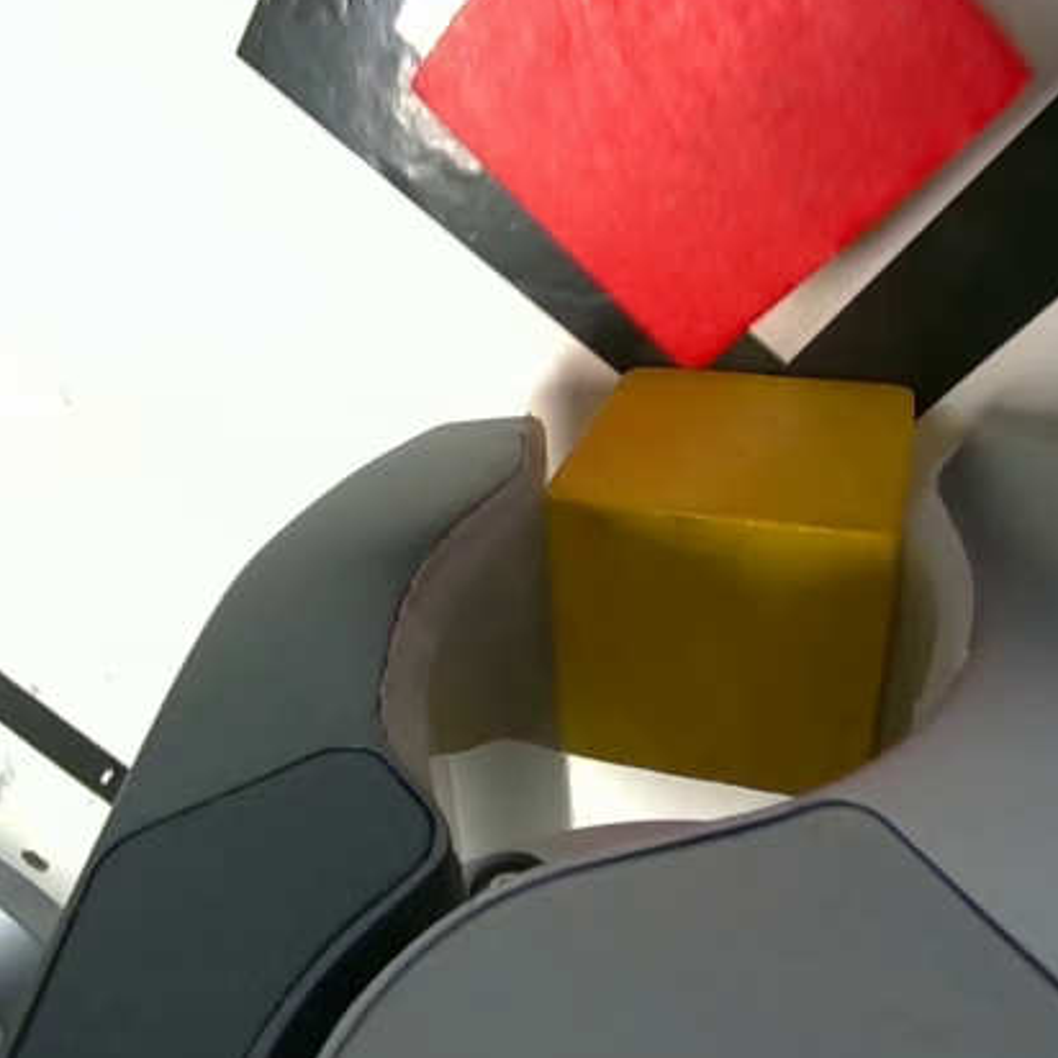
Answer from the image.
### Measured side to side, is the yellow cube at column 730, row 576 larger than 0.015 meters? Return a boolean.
true

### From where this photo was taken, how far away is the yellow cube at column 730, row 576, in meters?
0.108 meters

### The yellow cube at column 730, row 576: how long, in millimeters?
54 millimeters

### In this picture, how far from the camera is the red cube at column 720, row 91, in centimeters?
8.7 centimeters

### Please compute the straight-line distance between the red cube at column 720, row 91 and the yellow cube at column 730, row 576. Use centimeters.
4.8 centimeters

